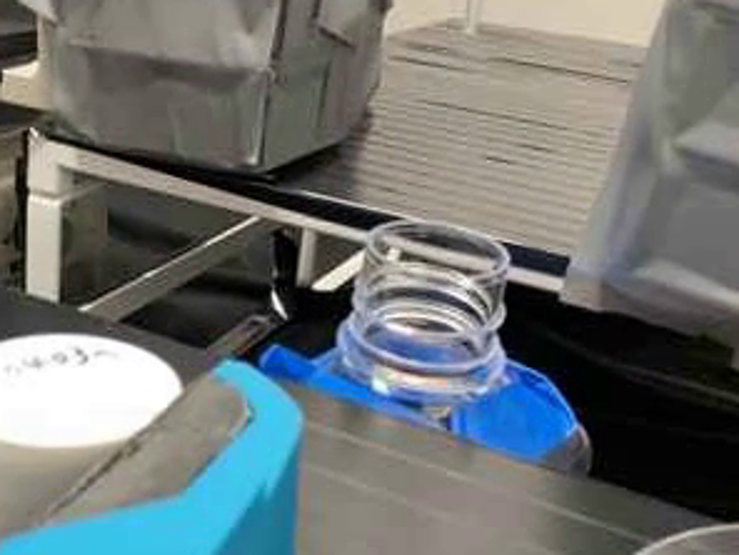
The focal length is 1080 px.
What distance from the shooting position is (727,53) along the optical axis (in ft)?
0.911

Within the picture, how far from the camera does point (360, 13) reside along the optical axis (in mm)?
402

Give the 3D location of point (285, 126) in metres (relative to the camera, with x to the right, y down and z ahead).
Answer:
(-0.029, -0.053, 0.376)

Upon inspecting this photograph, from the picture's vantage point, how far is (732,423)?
582mm

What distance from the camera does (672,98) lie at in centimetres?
28.6

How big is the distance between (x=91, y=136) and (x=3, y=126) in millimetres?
76

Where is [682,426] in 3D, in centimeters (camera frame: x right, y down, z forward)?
(15.7, 7.6, 57.6)

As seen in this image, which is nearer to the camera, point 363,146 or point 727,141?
point 727,141

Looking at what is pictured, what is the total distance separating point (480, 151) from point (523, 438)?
21.4 centimetres

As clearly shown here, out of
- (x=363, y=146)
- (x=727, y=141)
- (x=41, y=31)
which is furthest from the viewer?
(x=363, y=146)

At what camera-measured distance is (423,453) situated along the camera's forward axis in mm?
216

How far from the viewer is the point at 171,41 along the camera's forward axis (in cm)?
36.2

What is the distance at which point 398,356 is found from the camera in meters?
0.247

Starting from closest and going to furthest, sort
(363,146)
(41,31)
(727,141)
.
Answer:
(727,141)
(41,31)
(363,146)

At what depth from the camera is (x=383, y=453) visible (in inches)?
8.42

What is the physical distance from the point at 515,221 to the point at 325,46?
0.300 feet

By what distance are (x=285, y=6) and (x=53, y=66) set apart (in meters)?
0.095

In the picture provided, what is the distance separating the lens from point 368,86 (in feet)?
1.442

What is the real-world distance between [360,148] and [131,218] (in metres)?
0.153

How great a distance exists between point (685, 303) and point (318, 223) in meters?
0.124

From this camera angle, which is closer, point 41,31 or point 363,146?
point 41,31

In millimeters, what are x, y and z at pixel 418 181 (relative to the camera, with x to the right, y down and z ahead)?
(17, -35, 401)
